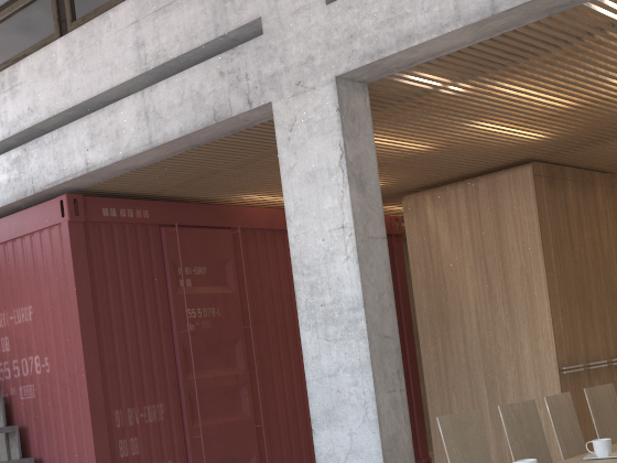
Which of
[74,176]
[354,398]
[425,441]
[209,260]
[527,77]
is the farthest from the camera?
[425,441]

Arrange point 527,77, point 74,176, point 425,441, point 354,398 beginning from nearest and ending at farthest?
point 354,398 < point 527,77 < point 74,176 < point 425,441

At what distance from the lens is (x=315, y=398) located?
610 cm

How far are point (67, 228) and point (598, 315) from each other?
552 cm

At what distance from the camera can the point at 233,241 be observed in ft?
31.1

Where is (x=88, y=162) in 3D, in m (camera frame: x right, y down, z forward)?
(-1.73, -0.54, 7.63)

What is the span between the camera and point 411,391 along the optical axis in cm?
1136

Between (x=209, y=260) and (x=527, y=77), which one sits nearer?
(x=527, y=77)

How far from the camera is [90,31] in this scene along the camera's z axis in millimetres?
7633

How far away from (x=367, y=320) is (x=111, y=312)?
120 inches

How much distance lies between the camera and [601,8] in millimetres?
5673

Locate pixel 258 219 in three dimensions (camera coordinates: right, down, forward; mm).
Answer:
(-508, -110, 9806)

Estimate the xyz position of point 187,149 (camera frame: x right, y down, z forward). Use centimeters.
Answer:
(-91, -61, 734)

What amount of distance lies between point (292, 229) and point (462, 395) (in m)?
4.32

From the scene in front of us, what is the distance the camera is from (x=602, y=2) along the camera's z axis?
5504 millimetres

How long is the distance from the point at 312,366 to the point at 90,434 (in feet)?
8.34

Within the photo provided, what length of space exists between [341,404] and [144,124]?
264 centimetres

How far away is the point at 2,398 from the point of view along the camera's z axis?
27.5ft

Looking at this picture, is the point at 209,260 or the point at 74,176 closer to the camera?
the point at 74,176

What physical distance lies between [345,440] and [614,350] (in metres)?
5.31

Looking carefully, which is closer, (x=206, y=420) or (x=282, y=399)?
(x=206, y=420)

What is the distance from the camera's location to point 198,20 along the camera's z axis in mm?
6868

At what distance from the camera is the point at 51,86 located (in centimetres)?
795
